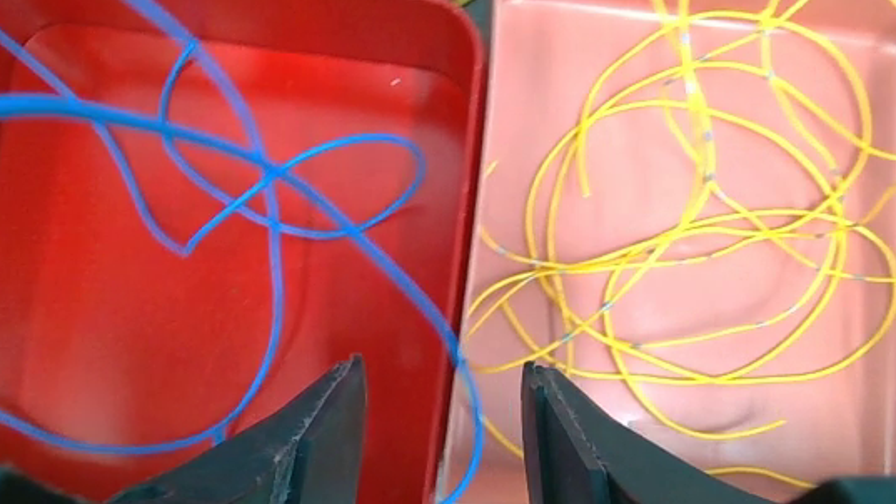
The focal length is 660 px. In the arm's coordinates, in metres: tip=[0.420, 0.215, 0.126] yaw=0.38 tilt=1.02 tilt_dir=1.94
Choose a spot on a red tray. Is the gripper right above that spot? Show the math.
Red tray: pixel (64, 322)
Going straight down, the gripper lands at: (445, 390)
Error right in the picture ≈ -0.146 m
Error up in the picture ≈ 0.025 m
Picture right, in the arm's axes = (cos(yaw), sin(yaw)) = (cos(0.38), sin(0.38)) = (0.929, 0.371)
Picture up, in the arm's axes = (-sin(yaw), cos(yaw)) = (-0.371, 0.929)
Move = error right × picture right + error up × picture up = -0.146 × (0.929, 0.371) + 0.025 × (-0.371, 0.929) = (-0.145, -0.031) m
Goal = tip + move = (0.420, 0.215) + (-0.145, -0.031) = (0.275, 0.184) m
Length of the move = √((-0.145)² + (-0.031)²) = 0.148 m
Lined up (within 0.02 m)? 0.148 ≥ 0.02, so no
